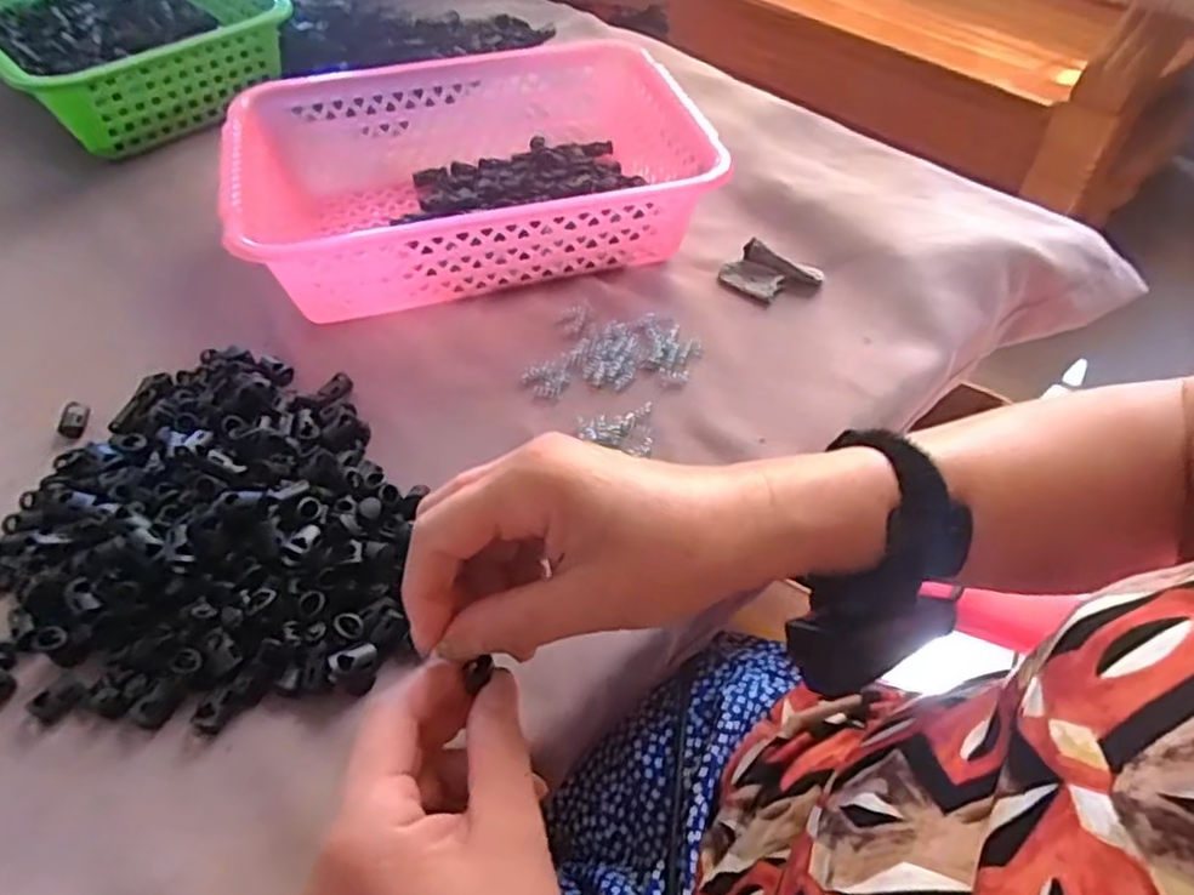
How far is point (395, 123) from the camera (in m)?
0.484
